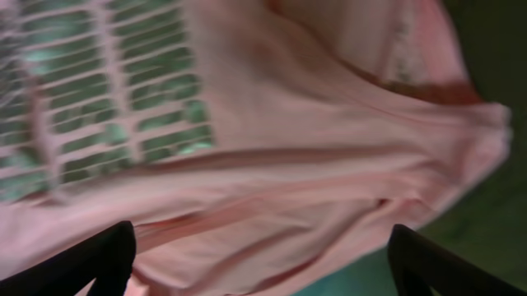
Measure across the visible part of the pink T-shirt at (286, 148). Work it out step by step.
Physical span ≈ 38.7 cm
Edges: (34, 148), (507, 148)
Span in pixels = 507 − 34 = 473 px
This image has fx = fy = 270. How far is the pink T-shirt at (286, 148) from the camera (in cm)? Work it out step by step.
Depth = focal length × physical span / span in pixels = 270 × 38.7 / 473 = 22.1 cm
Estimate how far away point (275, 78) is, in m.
0.214
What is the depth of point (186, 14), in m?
0.215
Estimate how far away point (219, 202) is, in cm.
22.2
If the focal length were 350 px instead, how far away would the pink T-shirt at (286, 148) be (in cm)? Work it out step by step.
Depth = focal length × physical span / span in pixels = 350 × 38.7 / 473 = 28.6 cm
